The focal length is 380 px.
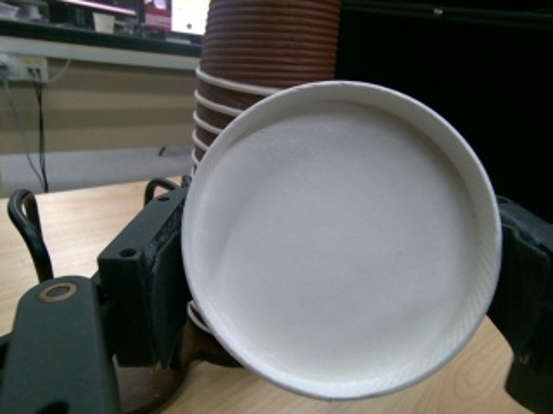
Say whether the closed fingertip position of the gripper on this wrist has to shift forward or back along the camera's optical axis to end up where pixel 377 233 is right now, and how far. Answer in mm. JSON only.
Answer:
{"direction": "back", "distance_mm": 23}

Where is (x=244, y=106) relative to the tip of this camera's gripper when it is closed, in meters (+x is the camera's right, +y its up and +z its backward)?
(-0.031, 0.064, -0.097)

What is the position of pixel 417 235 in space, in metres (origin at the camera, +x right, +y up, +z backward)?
(0.034, -0.007, -0.090)

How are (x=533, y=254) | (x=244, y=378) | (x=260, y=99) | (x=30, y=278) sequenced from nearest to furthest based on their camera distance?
(x=533, y=254), (x=260, y=99), (x=244, y=378), (x=30, y=278)

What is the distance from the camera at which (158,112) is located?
1664 millimetres

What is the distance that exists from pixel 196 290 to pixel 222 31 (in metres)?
0.168

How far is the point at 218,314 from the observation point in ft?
0.285

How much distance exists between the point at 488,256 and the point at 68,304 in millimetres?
86

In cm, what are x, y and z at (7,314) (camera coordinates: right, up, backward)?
(-20.8, -8.4, -29.5)

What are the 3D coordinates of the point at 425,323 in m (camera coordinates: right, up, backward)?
(0.035, -0.027, -0.086)

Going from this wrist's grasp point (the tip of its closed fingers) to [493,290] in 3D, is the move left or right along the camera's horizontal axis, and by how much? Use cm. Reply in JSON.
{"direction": "right", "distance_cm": 3.4}

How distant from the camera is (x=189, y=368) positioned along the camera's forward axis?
27.6 cm

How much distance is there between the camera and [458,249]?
0.087m

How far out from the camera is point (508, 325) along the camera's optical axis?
8.2 cm

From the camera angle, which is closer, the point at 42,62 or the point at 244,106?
the point at 244,106

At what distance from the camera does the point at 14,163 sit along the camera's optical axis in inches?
56.39

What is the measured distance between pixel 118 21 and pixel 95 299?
6.597 ft

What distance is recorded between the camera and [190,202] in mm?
87

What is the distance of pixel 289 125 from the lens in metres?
0.092

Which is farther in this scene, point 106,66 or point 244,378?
point 106,66

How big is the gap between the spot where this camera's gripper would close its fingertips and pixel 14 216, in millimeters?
158

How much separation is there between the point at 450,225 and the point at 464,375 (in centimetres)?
28.4

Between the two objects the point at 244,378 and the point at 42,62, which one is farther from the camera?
the point at 42,62

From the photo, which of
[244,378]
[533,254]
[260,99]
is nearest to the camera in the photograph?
[533,254]

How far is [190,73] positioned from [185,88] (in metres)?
0.072

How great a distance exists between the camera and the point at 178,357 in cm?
26.5

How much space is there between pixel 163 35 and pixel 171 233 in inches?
81.73
